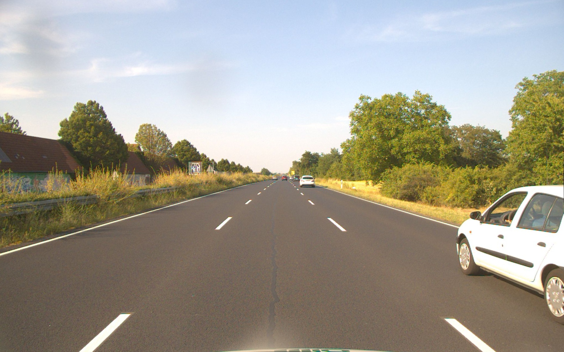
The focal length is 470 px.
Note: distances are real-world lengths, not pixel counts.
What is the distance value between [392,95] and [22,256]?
38008mm

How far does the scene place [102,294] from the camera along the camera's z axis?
19.5ft

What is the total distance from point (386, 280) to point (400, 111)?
37843mm

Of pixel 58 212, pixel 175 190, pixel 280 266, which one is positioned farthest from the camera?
pixel 175 190

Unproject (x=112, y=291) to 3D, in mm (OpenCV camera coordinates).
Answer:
(-2227, 1442, 6050)

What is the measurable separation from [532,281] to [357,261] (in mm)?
3202

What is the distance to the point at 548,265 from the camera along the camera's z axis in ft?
17.2

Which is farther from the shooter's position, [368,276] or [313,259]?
[313,259]

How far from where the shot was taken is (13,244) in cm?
1022

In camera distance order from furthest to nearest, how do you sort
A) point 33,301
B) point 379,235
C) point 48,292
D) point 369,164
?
point 369,164 → point 379,235 → point 48,292 → point 33,301

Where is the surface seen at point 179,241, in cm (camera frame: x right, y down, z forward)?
(-246, 149, 1086)

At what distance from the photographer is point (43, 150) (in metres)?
55.5

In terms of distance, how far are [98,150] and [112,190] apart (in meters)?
48.3

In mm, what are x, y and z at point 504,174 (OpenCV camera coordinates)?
(13561, 72, 29538)

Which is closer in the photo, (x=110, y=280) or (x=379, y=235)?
(x=110, y=280)

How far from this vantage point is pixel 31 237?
36.7 ft

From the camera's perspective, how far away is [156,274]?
717cm

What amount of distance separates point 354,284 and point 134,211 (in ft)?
45.9

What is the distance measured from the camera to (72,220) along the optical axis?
13282 mm

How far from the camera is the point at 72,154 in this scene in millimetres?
62537

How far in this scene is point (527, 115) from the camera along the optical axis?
34.3 metres

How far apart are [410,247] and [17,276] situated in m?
7.29

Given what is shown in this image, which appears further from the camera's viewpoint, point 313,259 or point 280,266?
point 313,259
